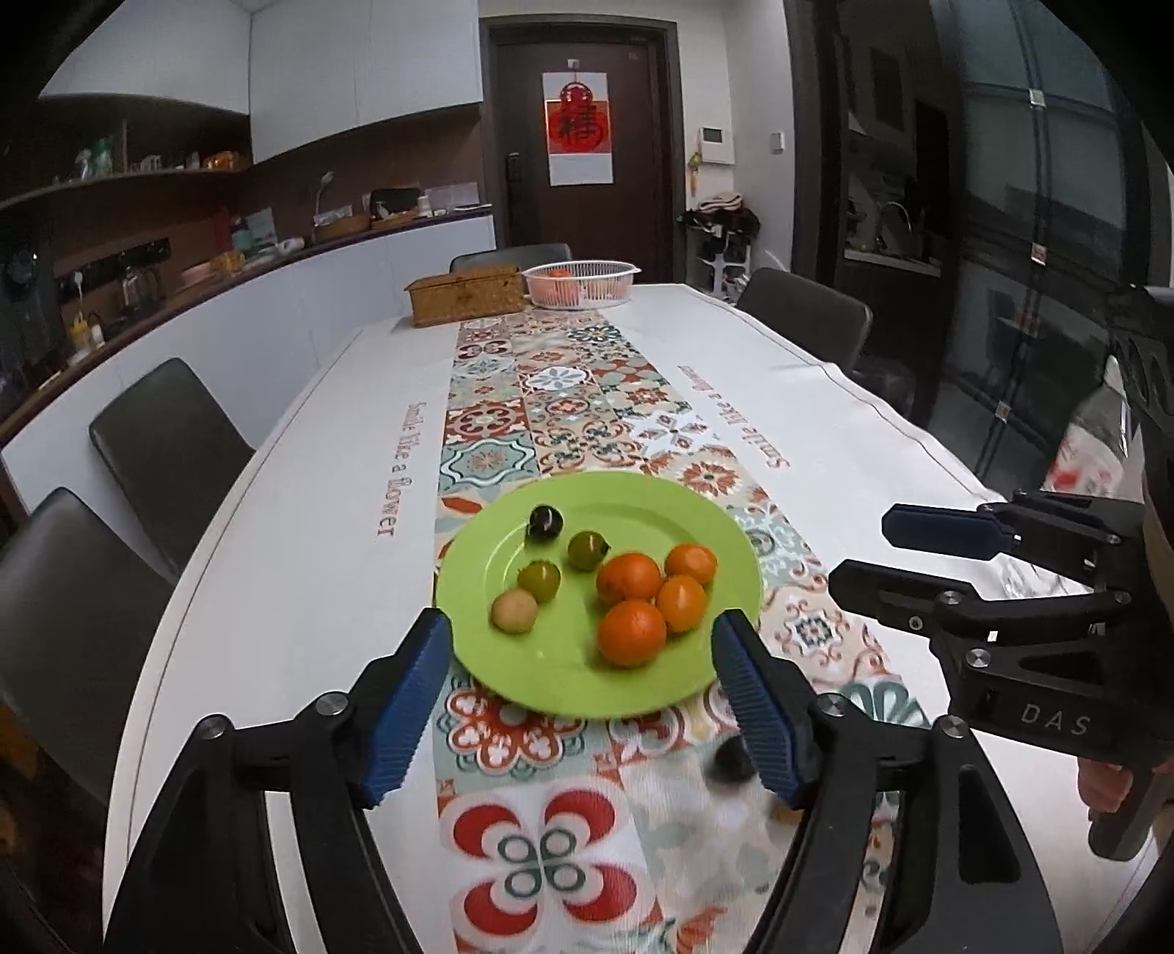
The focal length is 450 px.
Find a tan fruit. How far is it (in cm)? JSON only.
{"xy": [515, 610], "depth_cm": 26.8}
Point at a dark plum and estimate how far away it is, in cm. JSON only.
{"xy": [547, 524], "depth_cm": 33.6}
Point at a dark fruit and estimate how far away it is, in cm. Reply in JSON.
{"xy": [733, 759], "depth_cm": 19.0}
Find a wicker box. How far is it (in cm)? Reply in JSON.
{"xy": [465, 292], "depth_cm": 89.7}
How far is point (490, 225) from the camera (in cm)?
161.4
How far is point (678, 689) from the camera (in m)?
0.227
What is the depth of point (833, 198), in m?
1.399
